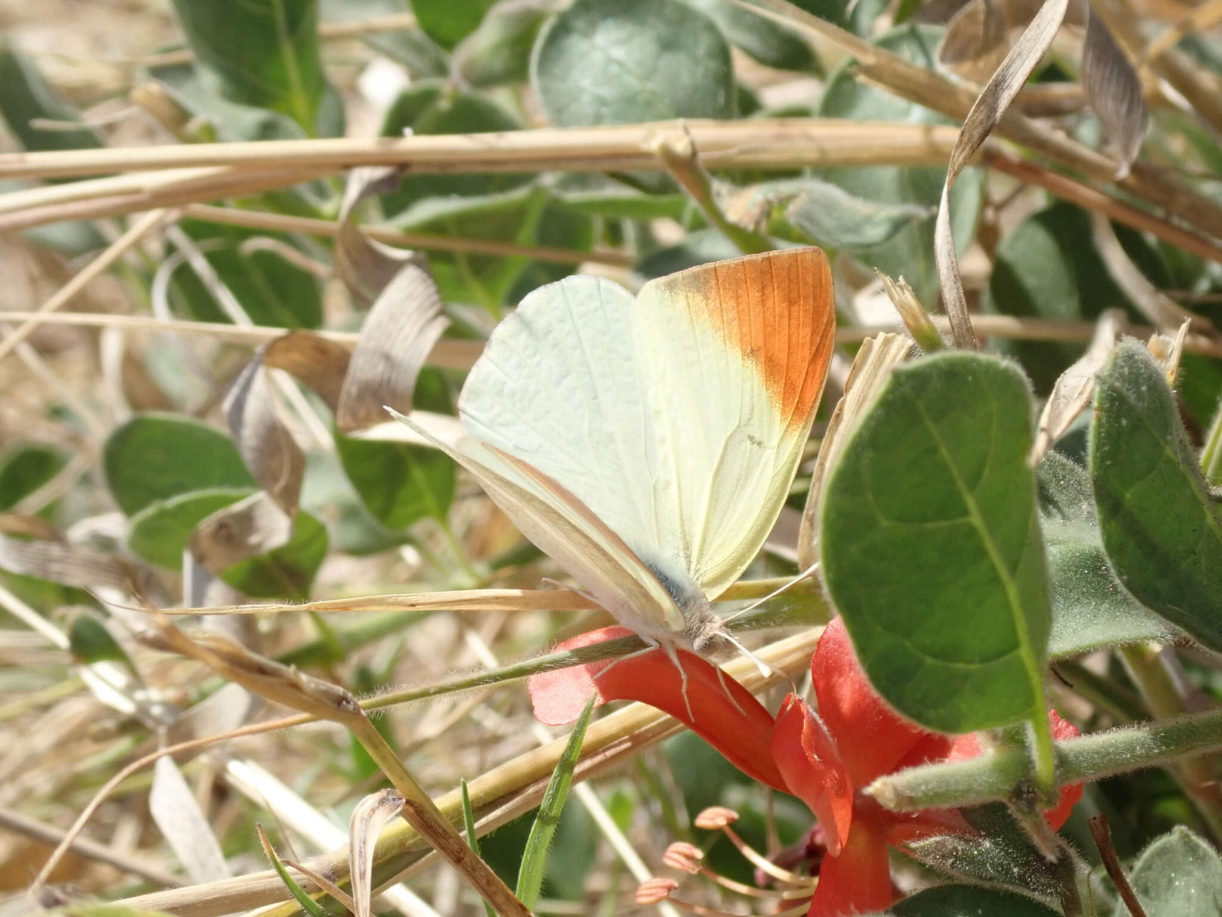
Question: does the camera sit more than 0.25 metres from the red flower petal at column 666, row 694
Answer: no

Question: Is the butterfly at column 654, row 430 nearer to the point the photo was taken from than the surface at column 997, row 770?
Answer: no

Question: Judging from the image, how far is the red flower petal at column 666, row 694 from the butterfly at column 654, row 430?
Answer: 0.024 metres

Question: Need the farther of the surface at column 515, row 381 and the surface at column 879, row 562 from the camera.
Answer: the surface at column 515, row 381

Question: need distance the surface at column 879, row 562 to the surface at column 997, row 770
Answer: 0.018 metres

